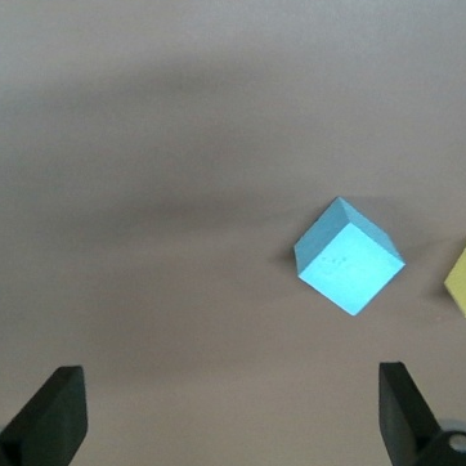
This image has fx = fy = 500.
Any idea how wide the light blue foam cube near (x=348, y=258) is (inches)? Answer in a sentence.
The physical width of the light blue foam cube near (x=348, y=258) comes out to 3.1 inches.

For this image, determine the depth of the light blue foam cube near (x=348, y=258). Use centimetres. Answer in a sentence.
Relative to the camera, the light blue foam cube near (x=348, y=258) sits at a depth of 38.8 centimetres.

